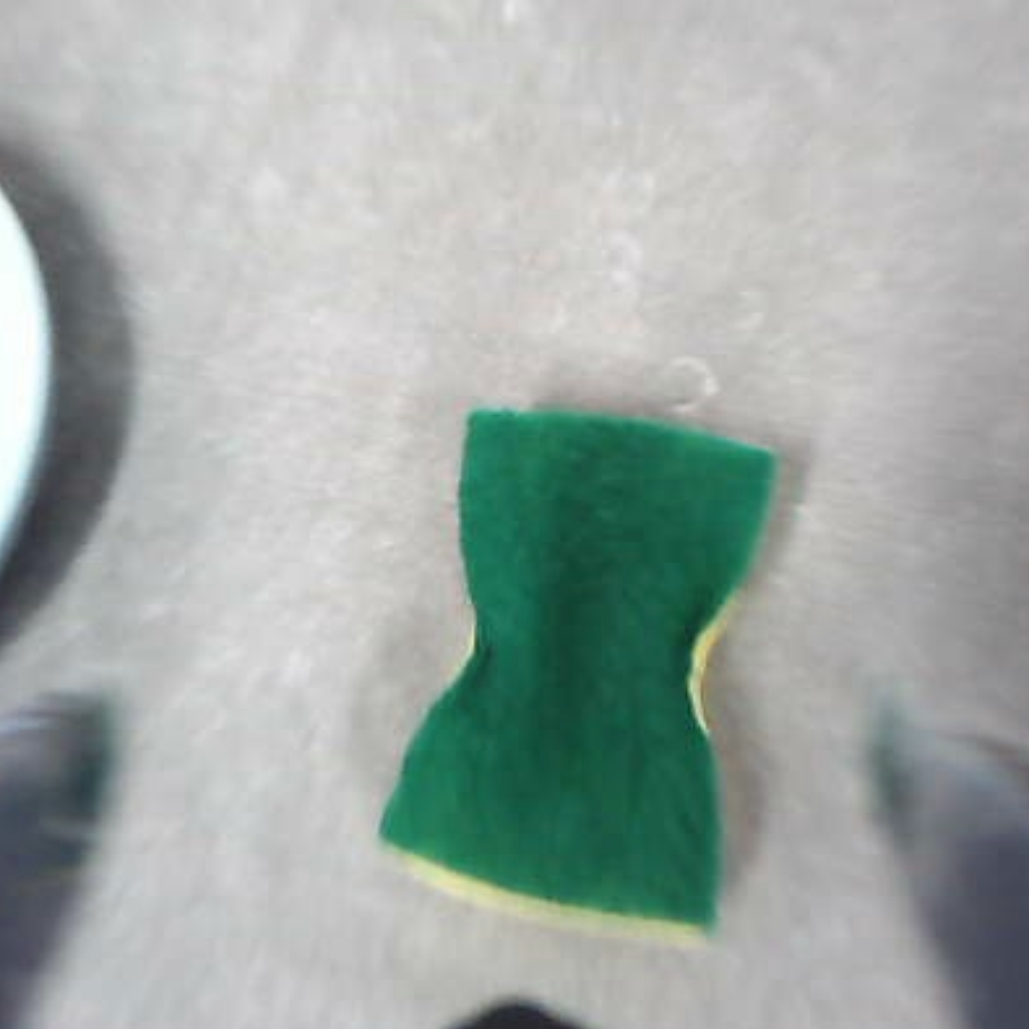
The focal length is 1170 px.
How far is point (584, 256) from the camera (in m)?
0.305
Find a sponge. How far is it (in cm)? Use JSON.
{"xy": [561, 790], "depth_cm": 23.0}
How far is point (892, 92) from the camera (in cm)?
30.9
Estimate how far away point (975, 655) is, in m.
0.260
